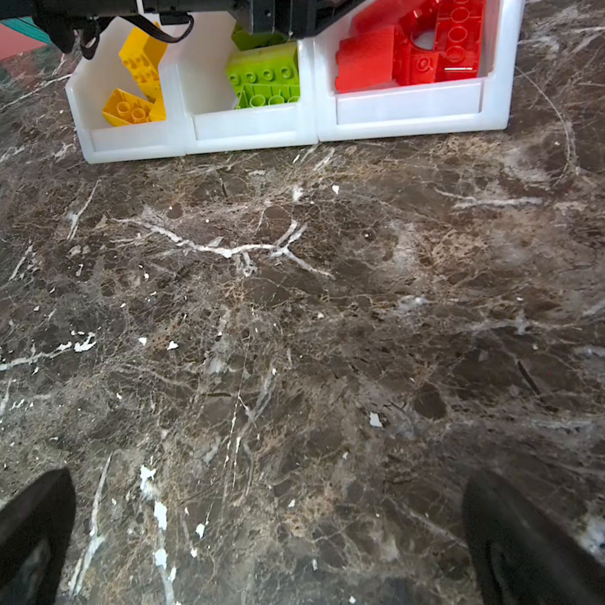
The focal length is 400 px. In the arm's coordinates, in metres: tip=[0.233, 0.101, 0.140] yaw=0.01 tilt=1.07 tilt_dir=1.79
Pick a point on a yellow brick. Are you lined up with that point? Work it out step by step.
Yellow brick: pixel (142, 50)
Where the gripper would land, going straight down: (360, 514)
Offset right in the image ≈ -0.150 m
Offset up in the image ≈ 0.355 m
Image right, in the arm's axes = (cos(yaw), sin(yaw)) = (cos(0.01), sin(0.01)) = (1.000, 0.010)
Image up, in the arm's axes = (-sin(yaw), cos(yaw)) = (-0.010, 1.000)
Move = offset right × image right + offset up × image up = -0.150 × (1.000, 0.010) + 0.355 × (-0.010, 1.000) = (-0.154, 0.353) m
New position = tip + move = (0.233, 0.101) + (-0.154, 0.353) = (0.079, 0.454) m
Distance to move = √((-0.154)² + 0.353²) = 0.385 m
Lined up (within 0.02 m)? 0.385 ≥ 0.02, so no
